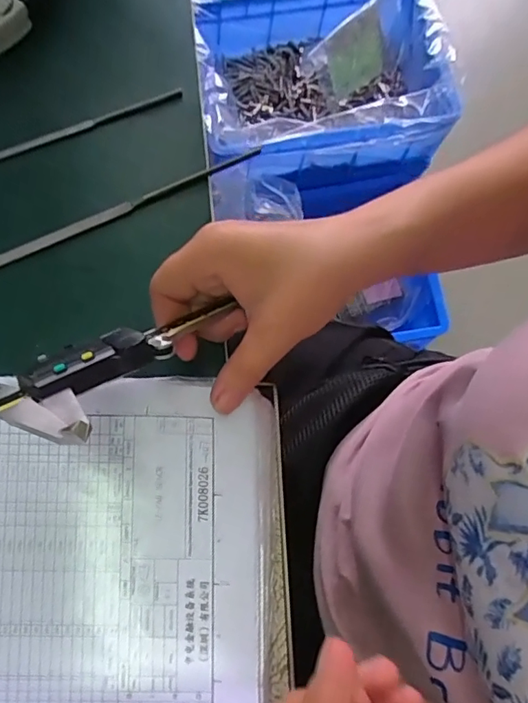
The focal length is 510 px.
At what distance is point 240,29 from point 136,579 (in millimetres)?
1006

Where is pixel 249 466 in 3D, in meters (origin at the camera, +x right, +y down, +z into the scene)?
(-0.008, 0.062, 0.266)

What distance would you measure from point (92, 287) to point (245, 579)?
0.199m

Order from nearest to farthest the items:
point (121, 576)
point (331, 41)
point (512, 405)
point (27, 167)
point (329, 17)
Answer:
point (512, 405) → point (121, 576) → point (27, 167) → point (331, 41) → point (329, 17)

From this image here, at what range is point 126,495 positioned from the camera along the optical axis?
250 mm

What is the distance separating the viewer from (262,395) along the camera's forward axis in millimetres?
293

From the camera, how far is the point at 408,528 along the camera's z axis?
1.003 ft

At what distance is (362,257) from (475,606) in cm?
16.9

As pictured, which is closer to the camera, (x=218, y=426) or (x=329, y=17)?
(x=218, y=426)

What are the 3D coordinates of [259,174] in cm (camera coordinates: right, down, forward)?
(-1.6, -28.1, 93.0)

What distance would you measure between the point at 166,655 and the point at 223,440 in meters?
0.114

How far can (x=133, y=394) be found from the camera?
10.53 inches

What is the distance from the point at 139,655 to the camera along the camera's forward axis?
0.747ft

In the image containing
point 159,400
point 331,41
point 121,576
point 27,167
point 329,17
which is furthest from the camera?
point 329,17

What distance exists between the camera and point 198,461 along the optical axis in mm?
263

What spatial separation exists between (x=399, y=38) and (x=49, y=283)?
96.9 cm

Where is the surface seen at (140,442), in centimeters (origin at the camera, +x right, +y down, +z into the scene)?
(-6.6, 4.9, 26.1)

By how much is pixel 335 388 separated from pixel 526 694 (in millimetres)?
266

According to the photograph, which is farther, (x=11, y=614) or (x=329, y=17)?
(x=329, y=17)

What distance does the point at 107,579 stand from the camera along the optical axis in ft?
0.776

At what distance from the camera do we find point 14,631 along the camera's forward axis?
0.221 m

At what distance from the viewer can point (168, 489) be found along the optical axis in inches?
10.06

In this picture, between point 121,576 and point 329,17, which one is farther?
point 329,17
